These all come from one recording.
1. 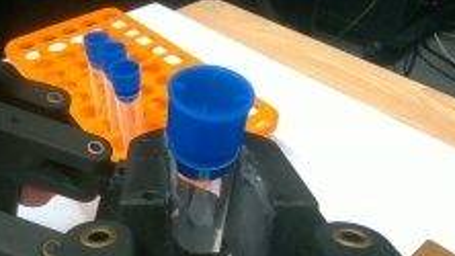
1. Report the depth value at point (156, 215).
2.9 inches
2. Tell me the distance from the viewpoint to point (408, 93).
18.4 inches
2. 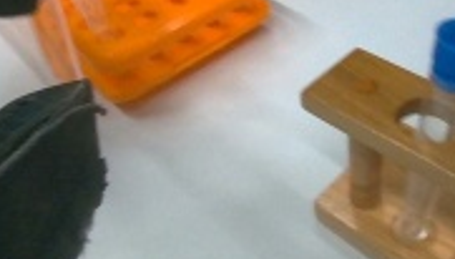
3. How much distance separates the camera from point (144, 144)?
12.8 inches
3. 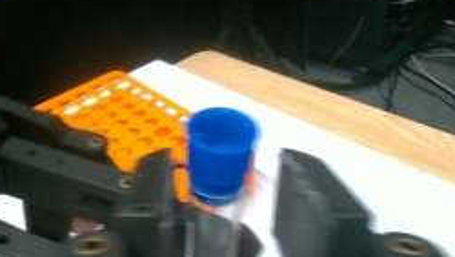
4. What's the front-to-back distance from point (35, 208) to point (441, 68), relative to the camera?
65.1 inches
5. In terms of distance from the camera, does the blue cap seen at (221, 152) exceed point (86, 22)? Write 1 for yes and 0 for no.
0
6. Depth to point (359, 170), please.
14.8 inches
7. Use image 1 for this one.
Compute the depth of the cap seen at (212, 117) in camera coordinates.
2.6 inches
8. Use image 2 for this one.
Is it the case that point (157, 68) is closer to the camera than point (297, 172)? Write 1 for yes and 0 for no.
0
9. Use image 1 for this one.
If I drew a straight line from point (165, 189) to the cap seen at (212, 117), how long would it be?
0.7 inches
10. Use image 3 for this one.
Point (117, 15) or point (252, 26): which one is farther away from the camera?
Point (252, 26)
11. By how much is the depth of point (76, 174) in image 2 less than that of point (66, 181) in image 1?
1.5 inches
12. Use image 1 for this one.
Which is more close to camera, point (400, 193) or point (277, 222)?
Point (277, 222)
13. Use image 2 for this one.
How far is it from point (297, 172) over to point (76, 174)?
8.4 inches
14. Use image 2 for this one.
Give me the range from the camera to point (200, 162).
12.1 inches
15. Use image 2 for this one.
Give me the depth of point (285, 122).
12.4 inches
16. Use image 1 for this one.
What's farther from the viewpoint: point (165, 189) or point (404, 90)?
Point (404, 90)
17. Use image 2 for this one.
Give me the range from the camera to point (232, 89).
13.6 inches
